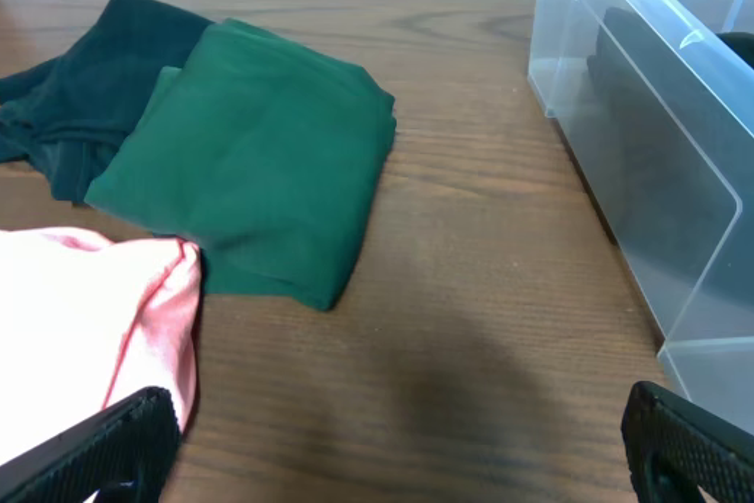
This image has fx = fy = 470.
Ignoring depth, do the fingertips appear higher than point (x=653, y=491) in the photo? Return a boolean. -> true
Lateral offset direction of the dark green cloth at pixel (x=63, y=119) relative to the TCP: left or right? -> left
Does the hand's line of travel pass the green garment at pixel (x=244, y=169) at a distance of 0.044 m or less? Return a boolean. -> false
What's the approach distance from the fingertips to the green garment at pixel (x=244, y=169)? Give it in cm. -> 15.9 cm
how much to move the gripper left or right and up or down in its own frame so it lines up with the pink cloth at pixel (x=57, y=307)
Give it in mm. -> 142 mm to the left, 41 mm down
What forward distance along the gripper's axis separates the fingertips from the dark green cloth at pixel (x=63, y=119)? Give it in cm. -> 25.4 cm
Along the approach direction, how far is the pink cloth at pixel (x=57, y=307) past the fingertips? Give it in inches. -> 3.8 in
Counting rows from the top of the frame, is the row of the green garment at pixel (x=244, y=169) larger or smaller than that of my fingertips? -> smaller
